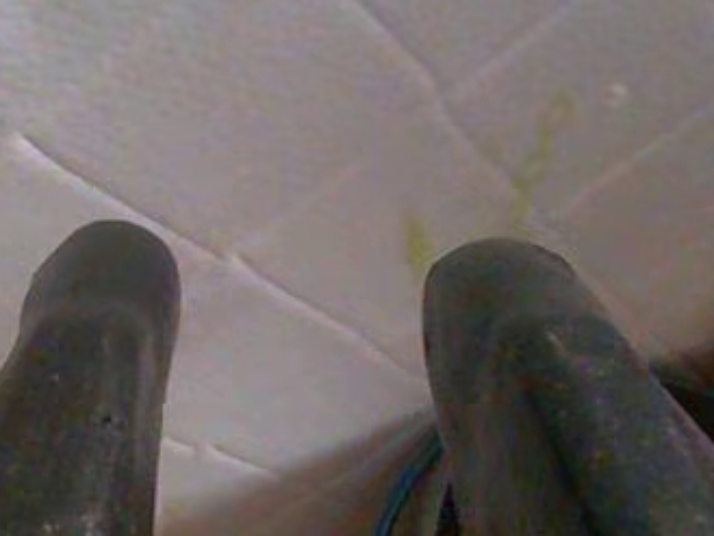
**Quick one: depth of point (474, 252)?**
In this image, the depth of point (474, 252) is roughly 99mm.

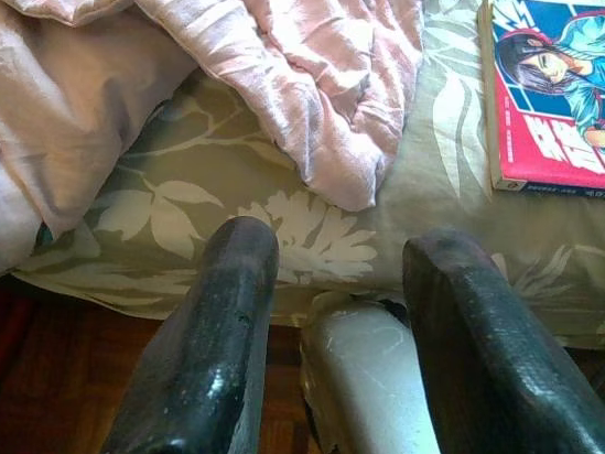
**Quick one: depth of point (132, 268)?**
In this image, the depth of point (132, 268) is roughly 333mm.

